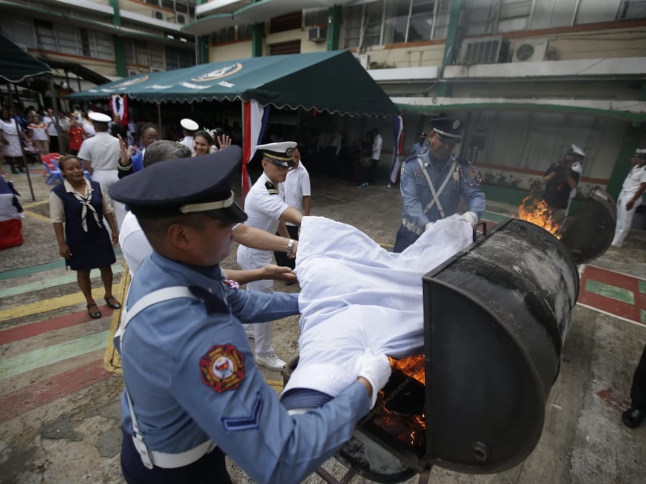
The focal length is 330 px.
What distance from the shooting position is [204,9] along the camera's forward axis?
779 inches

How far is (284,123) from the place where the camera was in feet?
59.3

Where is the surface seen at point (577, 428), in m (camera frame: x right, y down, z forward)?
(2.05, 1.50, 2.66)

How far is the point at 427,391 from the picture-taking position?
53.2 inches

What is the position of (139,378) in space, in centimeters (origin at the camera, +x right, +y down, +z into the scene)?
(-53, 39, 97)

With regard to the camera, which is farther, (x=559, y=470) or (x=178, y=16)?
(x=178, y=16)

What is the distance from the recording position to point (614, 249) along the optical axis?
22.4 feet

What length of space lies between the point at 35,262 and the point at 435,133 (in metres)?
5.82

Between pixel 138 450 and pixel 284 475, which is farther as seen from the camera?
pixel 138 450

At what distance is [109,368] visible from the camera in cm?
306

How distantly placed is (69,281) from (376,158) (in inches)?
405

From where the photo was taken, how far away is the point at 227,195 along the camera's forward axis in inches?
38.8

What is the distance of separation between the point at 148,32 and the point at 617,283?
29.6 metres

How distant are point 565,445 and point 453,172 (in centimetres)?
242

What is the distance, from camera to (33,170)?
38.1 ft

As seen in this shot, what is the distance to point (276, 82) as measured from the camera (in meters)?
7.03

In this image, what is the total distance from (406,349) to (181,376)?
863 mm

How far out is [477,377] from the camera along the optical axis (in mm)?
1261

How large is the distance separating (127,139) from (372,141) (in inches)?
359

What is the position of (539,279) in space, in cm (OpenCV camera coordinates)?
(105, 18, 160)

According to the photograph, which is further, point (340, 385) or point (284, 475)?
point (340, 385)

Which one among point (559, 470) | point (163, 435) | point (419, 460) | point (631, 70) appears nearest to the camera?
point (163, 435)

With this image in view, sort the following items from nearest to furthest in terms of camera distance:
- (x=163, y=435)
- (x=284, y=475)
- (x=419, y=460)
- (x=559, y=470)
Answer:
(x=284, y=475) → (x=163, y=435) → (x=419, y=460) → (x=559, y=470)
